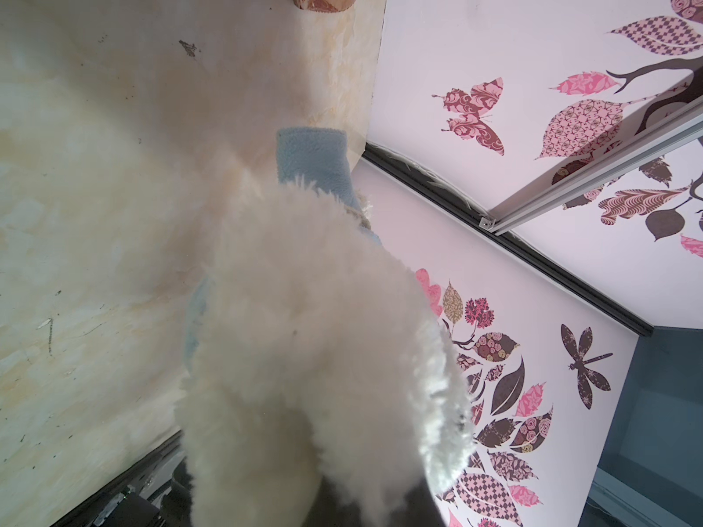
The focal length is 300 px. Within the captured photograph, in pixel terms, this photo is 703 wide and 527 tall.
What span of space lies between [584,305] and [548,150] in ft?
1.724

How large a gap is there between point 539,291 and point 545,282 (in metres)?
0.032

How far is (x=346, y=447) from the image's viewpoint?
6.6 cm

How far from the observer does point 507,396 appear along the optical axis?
77.8cm

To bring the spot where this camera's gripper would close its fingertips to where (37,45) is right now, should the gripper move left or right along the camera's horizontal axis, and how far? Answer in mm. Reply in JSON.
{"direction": "left", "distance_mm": 128}

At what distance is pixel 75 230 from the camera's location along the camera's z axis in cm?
17.8

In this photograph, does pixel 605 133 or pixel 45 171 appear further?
pixel 605 133

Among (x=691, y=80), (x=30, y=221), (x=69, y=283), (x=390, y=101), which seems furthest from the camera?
(x=390, y=101)

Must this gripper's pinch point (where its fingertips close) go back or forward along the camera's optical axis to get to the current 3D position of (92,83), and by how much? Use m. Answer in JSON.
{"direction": "forward", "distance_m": 0.047}

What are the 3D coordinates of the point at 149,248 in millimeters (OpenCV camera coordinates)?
(-158, -12, 241)

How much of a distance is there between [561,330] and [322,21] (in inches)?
35.71

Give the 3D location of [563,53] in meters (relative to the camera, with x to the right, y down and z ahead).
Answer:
(0.295, -0.272, 0.379)

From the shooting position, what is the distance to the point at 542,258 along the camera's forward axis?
0.817 meters

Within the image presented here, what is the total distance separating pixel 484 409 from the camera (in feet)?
2.530

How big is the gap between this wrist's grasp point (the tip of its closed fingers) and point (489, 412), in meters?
0.828

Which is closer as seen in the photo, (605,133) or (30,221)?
(30,221)

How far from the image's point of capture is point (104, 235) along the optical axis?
198 millimetres

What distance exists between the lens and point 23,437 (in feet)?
0.764

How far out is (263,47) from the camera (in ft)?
0.760

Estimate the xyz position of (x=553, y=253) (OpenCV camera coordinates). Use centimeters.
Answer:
(55.4, -2.8, 77.4)

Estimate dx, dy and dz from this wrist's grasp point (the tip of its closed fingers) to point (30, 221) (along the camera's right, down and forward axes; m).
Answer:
(-0.163, -0.067, 0.058)

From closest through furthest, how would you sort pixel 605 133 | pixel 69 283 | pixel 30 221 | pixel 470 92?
pixel 30 221
pixel 69 283
pixel 605 133
pixel 470 92

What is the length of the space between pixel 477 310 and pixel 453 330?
0.086 meters

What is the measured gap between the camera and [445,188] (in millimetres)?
833

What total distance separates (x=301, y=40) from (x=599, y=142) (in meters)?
0.490

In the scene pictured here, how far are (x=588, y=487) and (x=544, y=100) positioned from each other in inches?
35.85

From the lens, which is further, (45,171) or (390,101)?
(390,101)
